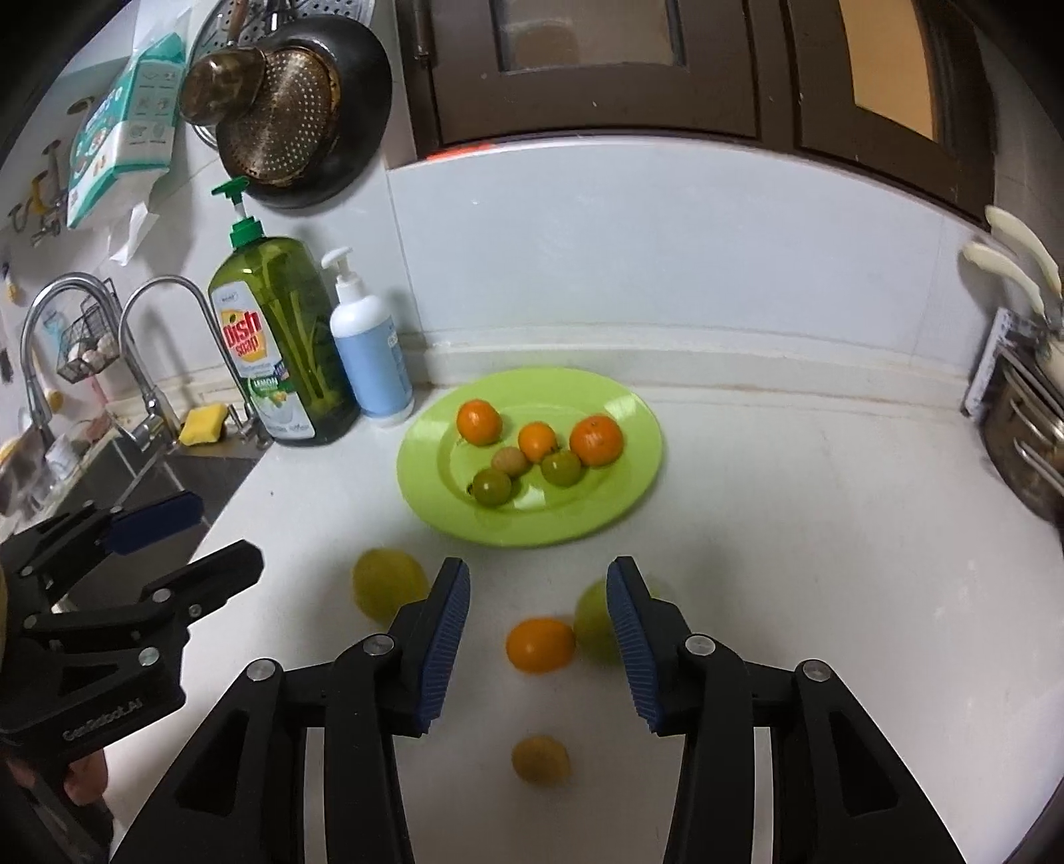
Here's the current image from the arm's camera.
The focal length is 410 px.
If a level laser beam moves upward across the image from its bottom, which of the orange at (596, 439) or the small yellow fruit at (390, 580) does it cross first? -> the small yellow fruit
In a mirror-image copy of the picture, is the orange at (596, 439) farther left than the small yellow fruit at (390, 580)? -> yes
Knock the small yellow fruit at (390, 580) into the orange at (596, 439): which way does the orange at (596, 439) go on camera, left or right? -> right
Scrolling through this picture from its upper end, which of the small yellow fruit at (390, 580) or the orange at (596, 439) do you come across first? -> the orange
